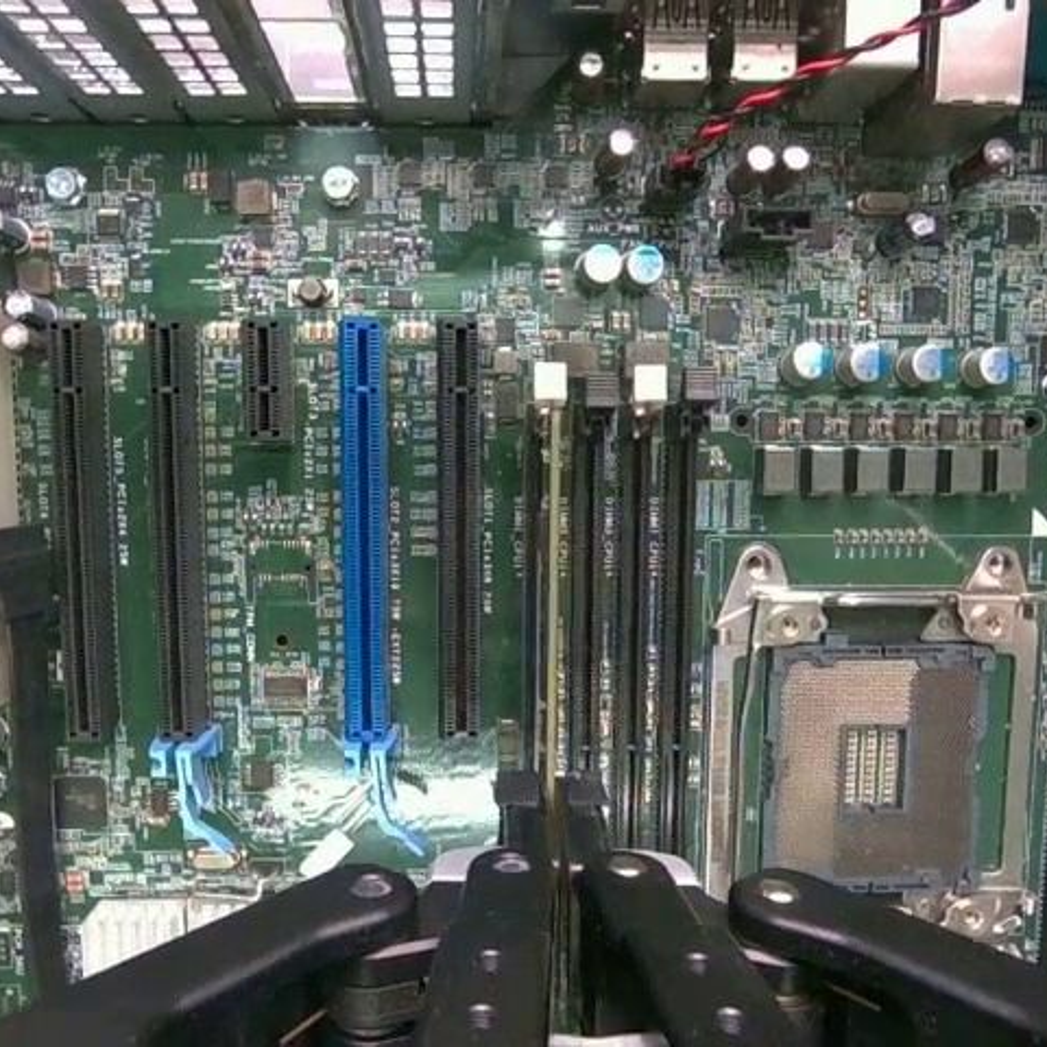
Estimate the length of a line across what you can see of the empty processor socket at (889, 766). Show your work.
True size ≈ 4.8 cm
Edges: (774, 762), (974, 769)
Size in pixels = √((974 - 774)² + (769 - 762)²) = 200 px
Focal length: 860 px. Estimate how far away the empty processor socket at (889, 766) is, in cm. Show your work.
Depth = focal length × true size / size in pixels = 860 × 4.8 / 200 = 20.6 cm
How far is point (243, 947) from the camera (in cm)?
8.7
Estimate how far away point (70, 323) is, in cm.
17.6
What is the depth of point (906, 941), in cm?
8.9
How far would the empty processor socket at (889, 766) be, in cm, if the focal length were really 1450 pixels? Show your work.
Depth = focal length × true size / size in pixels = 1450 × 4.8 / 200 = 34.8 cm
